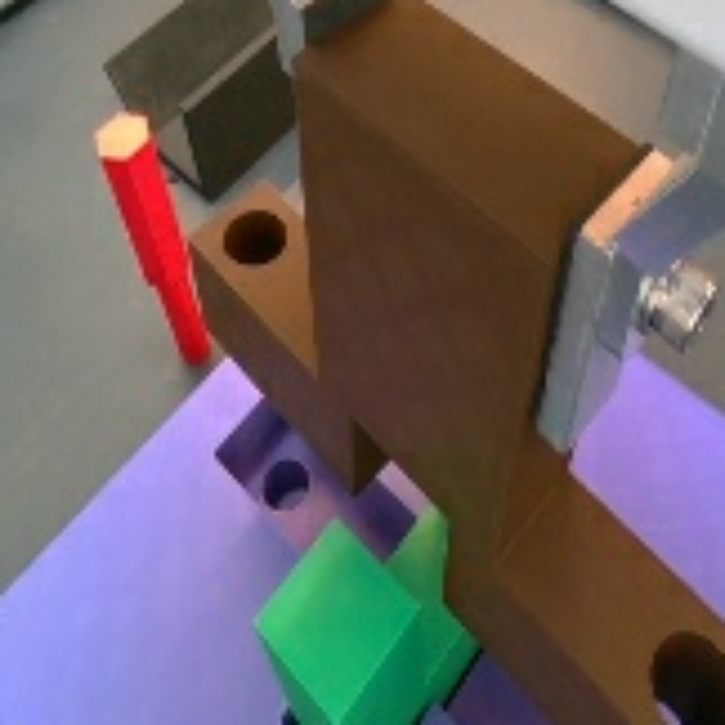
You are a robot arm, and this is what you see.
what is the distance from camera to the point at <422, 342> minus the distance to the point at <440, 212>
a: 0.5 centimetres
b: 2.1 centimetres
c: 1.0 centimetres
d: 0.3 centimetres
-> b
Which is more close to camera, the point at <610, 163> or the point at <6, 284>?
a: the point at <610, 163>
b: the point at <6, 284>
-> a
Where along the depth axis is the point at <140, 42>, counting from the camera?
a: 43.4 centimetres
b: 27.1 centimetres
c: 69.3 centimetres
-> a
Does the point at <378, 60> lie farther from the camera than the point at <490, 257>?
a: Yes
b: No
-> a
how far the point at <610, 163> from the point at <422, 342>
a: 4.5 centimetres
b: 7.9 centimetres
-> a
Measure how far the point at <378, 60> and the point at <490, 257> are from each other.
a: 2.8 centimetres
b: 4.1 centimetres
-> b
